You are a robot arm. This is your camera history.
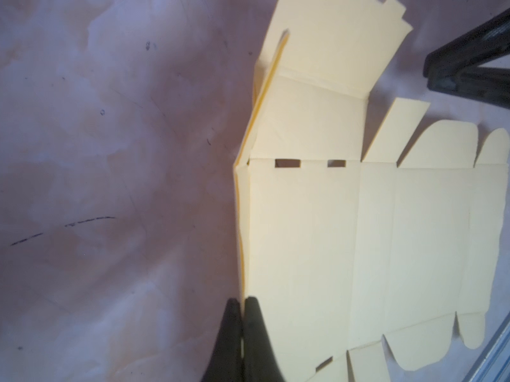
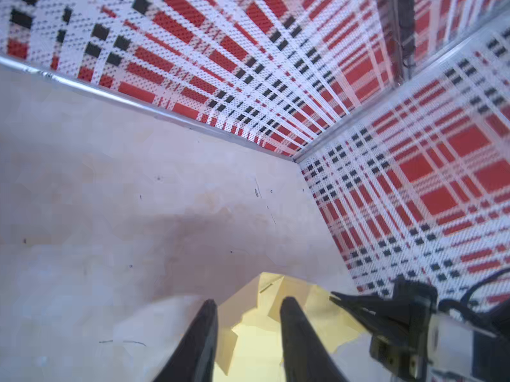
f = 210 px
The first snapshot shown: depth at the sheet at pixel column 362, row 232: 168 mm
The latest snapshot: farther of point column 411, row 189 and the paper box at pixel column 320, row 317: point column 411, row 189
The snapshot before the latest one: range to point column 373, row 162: 163 mm
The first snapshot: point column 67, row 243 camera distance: 108 mm
